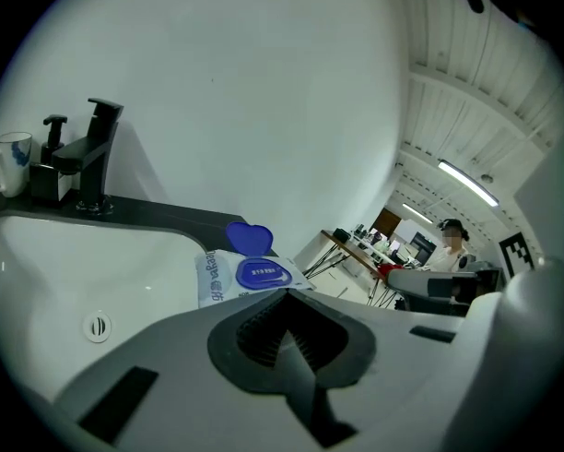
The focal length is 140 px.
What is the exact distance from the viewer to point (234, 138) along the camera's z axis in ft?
1.010

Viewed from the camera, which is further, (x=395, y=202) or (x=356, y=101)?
(x=395, y=202)

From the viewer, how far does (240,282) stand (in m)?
0.194

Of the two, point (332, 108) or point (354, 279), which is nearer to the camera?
point (332, 108)

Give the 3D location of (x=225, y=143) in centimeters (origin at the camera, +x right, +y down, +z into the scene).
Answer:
(-14.1, -20.4, 30.0)

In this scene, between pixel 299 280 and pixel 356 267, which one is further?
pixel 356 267

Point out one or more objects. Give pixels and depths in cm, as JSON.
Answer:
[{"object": "pack", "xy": [229, 274], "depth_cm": 19.6}]

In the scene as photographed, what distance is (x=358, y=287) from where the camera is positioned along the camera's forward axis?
2529 mm

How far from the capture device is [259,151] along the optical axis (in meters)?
0.379

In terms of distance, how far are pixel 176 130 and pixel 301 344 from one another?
386 mm

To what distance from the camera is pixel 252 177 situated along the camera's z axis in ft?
1.382

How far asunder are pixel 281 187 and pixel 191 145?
0.355 m

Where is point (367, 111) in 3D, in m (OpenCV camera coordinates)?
(0.529, -0.713, 0.629)

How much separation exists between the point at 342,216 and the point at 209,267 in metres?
1.529

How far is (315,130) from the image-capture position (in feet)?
1.547

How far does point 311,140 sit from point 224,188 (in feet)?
1.250

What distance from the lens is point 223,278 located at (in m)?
0.185

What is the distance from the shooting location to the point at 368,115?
0.668 m
